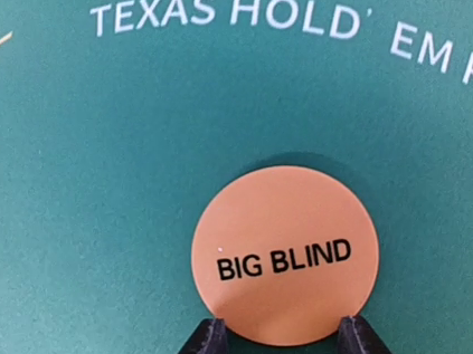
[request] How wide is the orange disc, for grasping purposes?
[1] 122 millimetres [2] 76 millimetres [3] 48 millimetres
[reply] 3
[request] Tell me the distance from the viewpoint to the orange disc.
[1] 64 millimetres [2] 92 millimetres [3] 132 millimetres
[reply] 2
